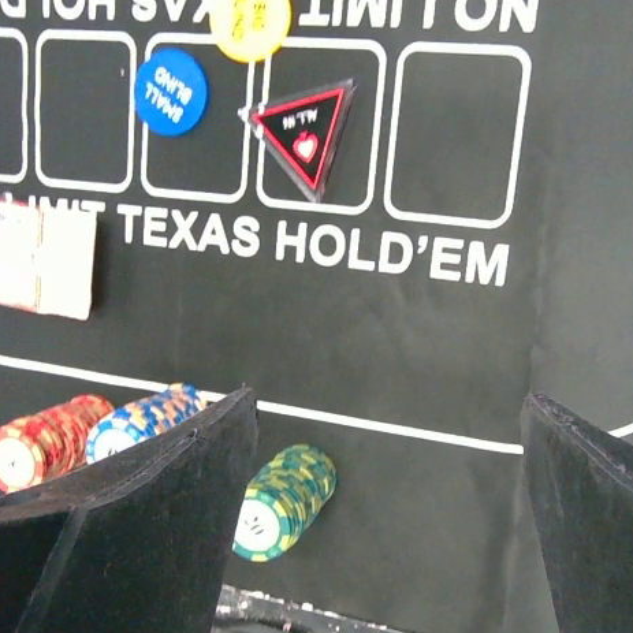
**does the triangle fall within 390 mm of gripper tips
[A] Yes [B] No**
A

